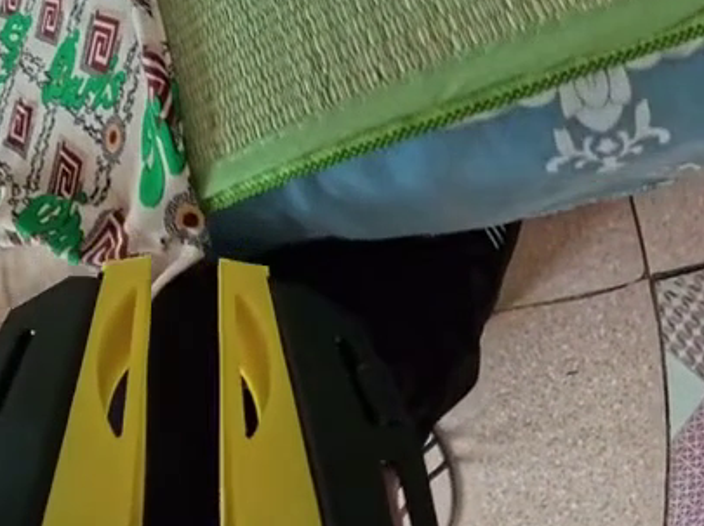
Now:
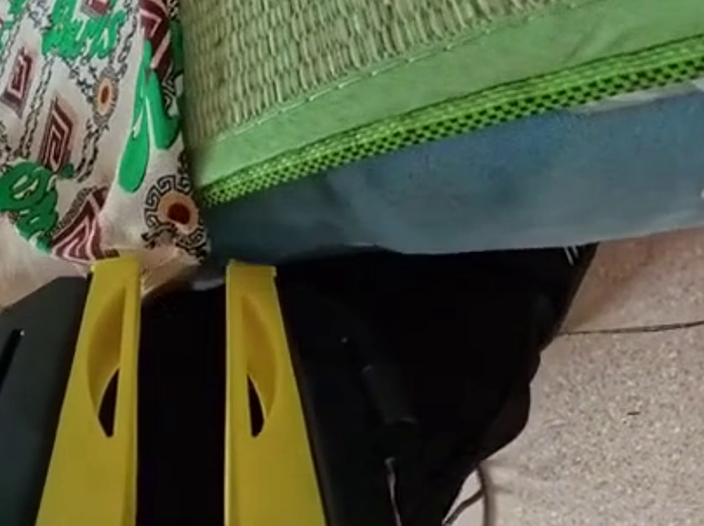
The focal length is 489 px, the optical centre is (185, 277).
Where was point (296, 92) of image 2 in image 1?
[270, 132]
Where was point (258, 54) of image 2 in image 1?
[240, 106]
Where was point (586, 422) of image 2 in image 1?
[530, 386]
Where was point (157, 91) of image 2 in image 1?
[167, 133]
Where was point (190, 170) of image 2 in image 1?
[196, 189]
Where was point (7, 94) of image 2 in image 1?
[10, 139]
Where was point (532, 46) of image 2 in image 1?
[414, 95]
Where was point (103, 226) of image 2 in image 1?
[130, 236]
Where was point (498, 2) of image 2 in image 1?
[393, 70]
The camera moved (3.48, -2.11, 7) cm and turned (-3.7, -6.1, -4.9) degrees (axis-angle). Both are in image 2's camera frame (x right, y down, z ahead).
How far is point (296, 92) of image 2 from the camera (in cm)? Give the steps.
Match in image 1: (270, 132)
Lens distortion: too large to triangulate
Estimated depth: about 13.9 cm
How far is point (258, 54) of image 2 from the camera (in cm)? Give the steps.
Match in image 1: (240, 106)
Lens distortion: too large to triangulate
Estimated depth: about 15.2 cm
